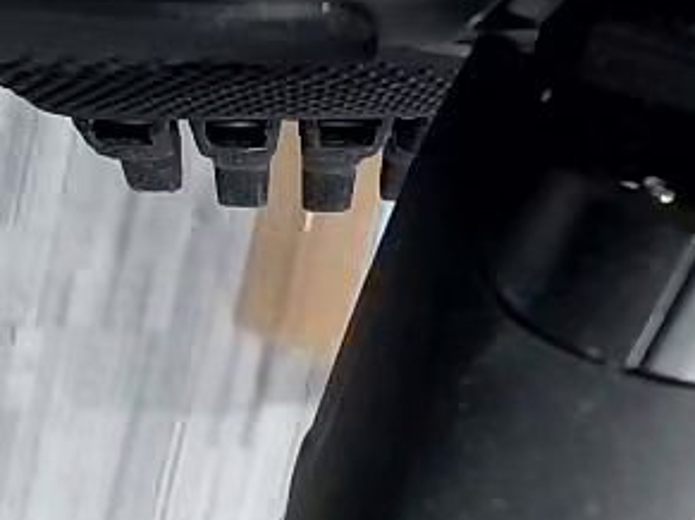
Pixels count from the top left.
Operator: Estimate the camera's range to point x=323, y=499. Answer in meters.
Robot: 0.068m
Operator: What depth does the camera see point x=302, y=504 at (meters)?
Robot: 0.072m
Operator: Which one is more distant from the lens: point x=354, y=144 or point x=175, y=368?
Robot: point x=175, y=368
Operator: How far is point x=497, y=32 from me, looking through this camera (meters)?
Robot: 0.062m
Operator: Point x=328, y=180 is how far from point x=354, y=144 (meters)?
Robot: 0.028m
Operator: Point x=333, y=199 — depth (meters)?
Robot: 0.180m
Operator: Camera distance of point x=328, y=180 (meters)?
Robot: 0.168m
